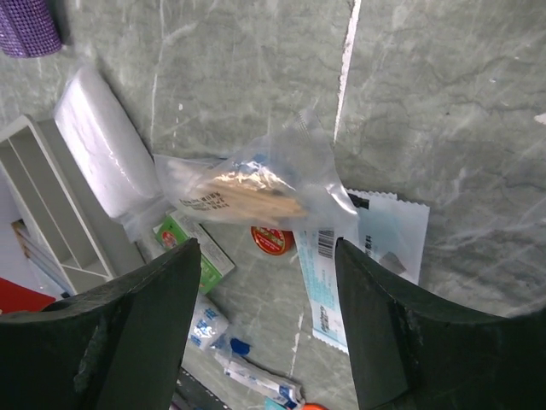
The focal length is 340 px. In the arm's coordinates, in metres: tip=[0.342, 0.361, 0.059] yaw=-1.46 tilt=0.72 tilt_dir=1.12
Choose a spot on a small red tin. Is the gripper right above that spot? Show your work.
Small red tin: at (273, 240)
Where the gripper would land: (299, 220)
Gap right in the picture ≈ -0.020 m
Gap up in the picture ≈ -0.022 m
Picture right, in the arm's axes = (cos(yaw), sin(yaw)) = (cos(-1.46), sin(-1.46)) = (0.111, -0.994)
Picture up, in the arm's axes = (-sin(yaw), cos(yaw)) = (0.994, 0.111)
Move = gap right · picture right + gap up · picture up = -0.020 · (0.111, -0.994) + (-0.022) · (0.994, 0.111) = (-0.024, 0.017) m
Target = tip + move = (0.342, 0.361) + (-0.024, 0.017) = (0.318, 0.378) m
Distance to move = √((-0.024)² + 0.017²) = 0.029 m
Lined up (within 0.02 m)? 0.029 ≥ 0.02, so no
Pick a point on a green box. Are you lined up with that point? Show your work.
Green box: at (209, 275)
Where the gripper would land: (299, 220)
Gap right in the picture ≈ -0.070 m
Gap up in the picture ≈ -0.068 m
Picture right, in the arm's axes = (cos(yaw), sin(yaw)) = (cos(-1.46), sin(-1.46)) = (0.111, -0.994)
Picture up, in the arm's axes = (-sin(yaw), cos(yaw)) = (0.994, 0.111)
Move = gap right · picture right + gap up · picture up = -0.070 · (0.111, -0.994) + (-0.068) · (0.994, 0.111) = (-0.075, 0.062) m
Target = tip + move = (0.342, 0.361) + (-0.075, 0.062) = (0.267, 0.423) m
Distance to move = √((-0.075)² + 0.062²) = 0.097 m
Lined up (within 0.02 m)? 0.097 ≥ 0.02, so no
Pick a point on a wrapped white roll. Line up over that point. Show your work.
Wrapped white roll: at (97, 149)
Where the gripper would land: (299, 220)
Gap right in the picture ≈ -0.154 m
Gap up in the picture ≈ 0.010 m
Picture right, in the arm's axes = (cos(yaw), sin(yaw)) = (cos(-1.46), sin(-1.46)) = (0.111, -0.994)
Picture up, in the arm's axes = (-sin(yaw), cos(yaw)) = (0.994, 0.111)
Move = gap right · picture right + gap up · picture up = -0.154 · (0.111, -0.994) + 0.010 · (0.994, 0.111) = (-0.007, 0.154) m
Target = tip + move = (0.342, 0.361) + (-0.007, 0.154) = (0.335, 0.515) m
Distance to move = √((-0.007)² + 0.154²) = 0.154 m
Lined up already (within 0.02 m)? 0.154 ≥ 0.02, so no
